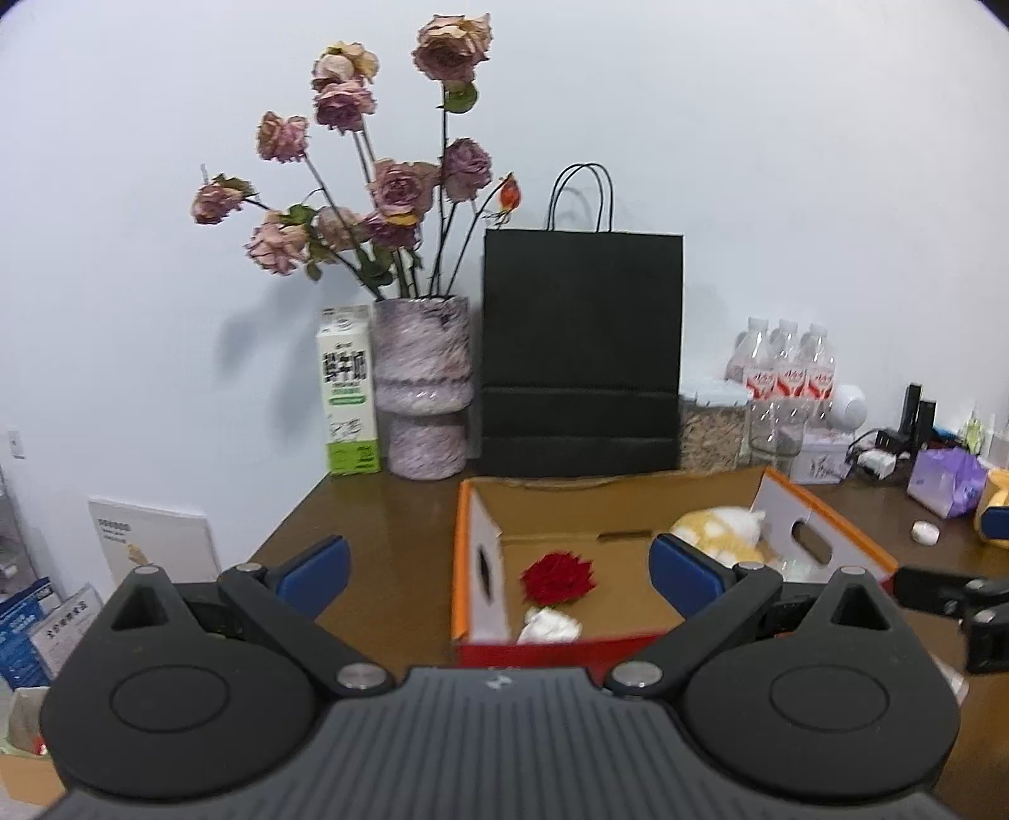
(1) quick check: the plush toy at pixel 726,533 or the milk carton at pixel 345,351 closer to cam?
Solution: plush toy
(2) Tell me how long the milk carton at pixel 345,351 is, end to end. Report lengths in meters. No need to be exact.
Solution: 0.24
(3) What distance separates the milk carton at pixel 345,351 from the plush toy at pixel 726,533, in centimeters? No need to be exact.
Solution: 51
